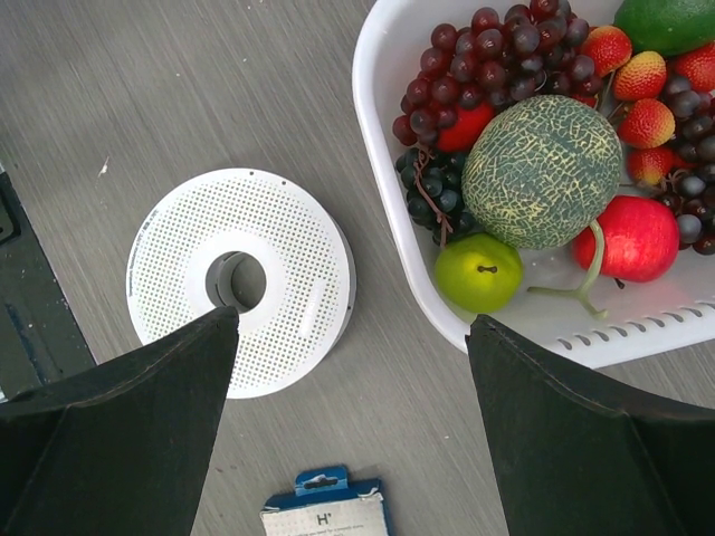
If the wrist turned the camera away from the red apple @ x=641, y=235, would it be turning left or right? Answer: left
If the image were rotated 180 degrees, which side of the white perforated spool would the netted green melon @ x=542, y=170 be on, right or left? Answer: left
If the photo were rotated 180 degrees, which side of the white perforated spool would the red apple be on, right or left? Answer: left
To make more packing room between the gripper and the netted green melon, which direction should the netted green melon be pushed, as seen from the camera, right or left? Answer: right
